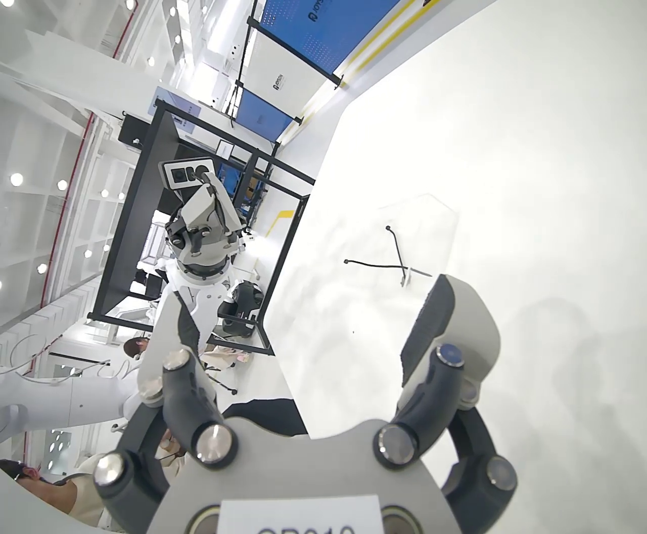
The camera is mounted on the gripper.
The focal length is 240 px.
1. I want to know how far point 493,116 is from the camera. (in centimeters)
24.4
2. Kindly provide the distance between point 493,116 and point 131,30. (in centimeters)
368.7
3. Depth of point 204,385 from the viewer? (in centimeters)
7.6
4. depth from camera for point 131,30
(in centimeters)
233.4
5. what is distance of point 357,280 to the camera
(in centimeters)
35.1
